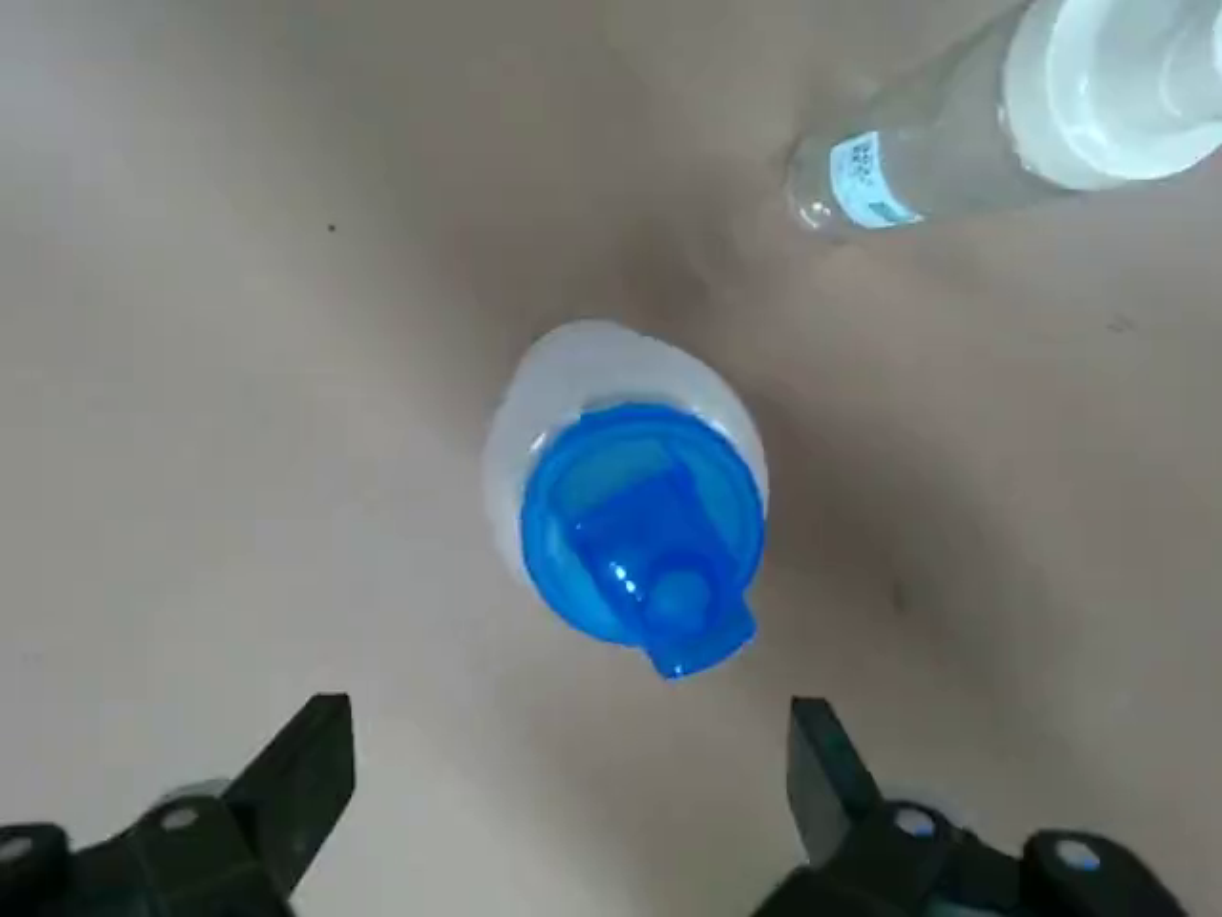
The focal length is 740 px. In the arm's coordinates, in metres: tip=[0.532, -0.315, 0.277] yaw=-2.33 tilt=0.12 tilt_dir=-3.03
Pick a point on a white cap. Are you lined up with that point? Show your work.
White cap: at (1114, 81)
Spot straight below the gripper: (571, 637)
Error right in the image ≈ 0.137 m
Error up in the image ≈ 0.138 m
Image right, in the arm's axes = (cos(yaw), sin(yaw)) = (cos(-2.33), sin(-2.33)) = (-0.688, -0.725)
Image up, in the arm's axes = (-sin(yaw), cos(yaw)) = (0.725, -0.688)
Move = error right · image right + error up · image up = 0.137 · (-0.688, -0.725) + 0.138 · (0.725, -0.688) = (0.006, -0.194) m
Goal = tip + move = (0.532, -0.315) + (0.006, -0.194) = (0.538, -0.509) m
Length of the move = √(0.006² + (-0.194)²) = 0.194 m
Lined up (within 0.02 m)? 0.194 ≥ 0.02, so no
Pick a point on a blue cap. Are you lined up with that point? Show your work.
Blue cap: at (642, 507)
Spot straight below the gripper: (571, 637)
Error right in the image ≈ 0.018 m
Error up in the image ≈ 0.036 m
Image right, in the arm's axes = (cos(yaw), sin(yaw)) = (cos(-2.33), sin(-2.33)) = (-0.688, -0.725)
Image up, in the arm's axes = (-sin(yaw), cos(yaw)) = (0.725, -0.688)
Move = error right · image right + error up · image up = 0.018 · (-0.688, -0.725) + 0.036 · (0.725, -0.688) = (0.014, -0.038) m
Goal = tip + move = (0.532, -0.315) + (0.014, -0.038) = (0.546, -0.353) m
Length of the move = √(0.014² + (-0.038)²) = 0.040 m
Lined up (within 0.02 m)? 0.040 ≥ 0.02, so no
